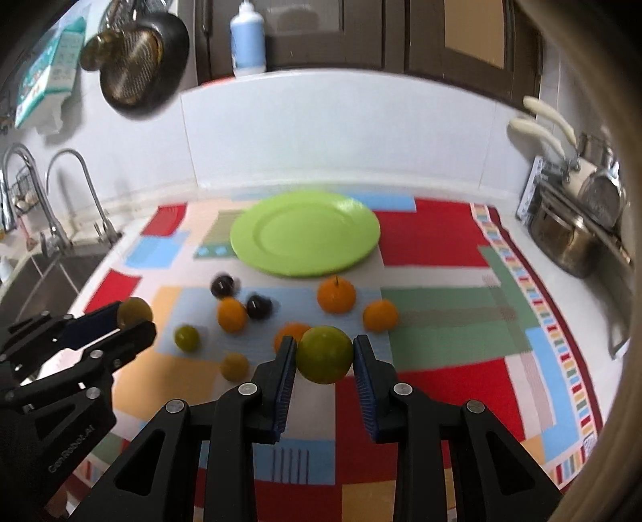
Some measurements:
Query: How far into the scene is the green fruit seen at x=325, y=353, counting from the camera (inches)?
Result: 4.2 in
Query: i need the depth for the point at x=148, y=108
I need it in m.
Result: 0.287 m
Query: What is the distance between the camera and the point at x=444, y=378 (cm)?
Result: 20.1 cm
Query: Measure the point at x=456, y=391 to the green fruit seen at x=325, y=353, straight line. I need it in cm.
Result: 16.6 cm
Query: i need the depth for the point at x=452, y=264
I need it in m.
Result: 0.321 m
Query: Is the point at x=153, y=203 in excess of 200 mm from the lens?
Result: yes
